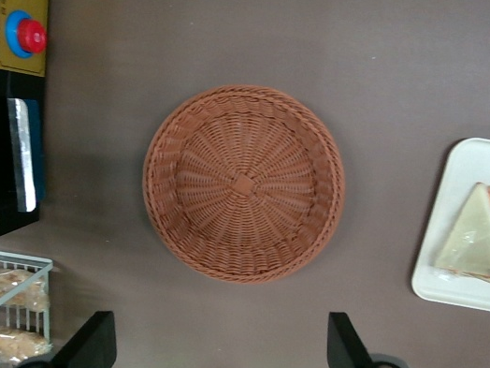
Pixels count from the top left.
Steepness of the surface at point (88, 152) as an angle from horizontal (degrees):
0 deg
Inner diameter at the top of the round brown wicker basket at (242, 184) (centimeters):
27.4 cm
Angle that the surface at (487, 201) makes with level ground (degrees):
6 deg
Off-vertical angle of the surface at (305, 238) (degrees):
31 deg
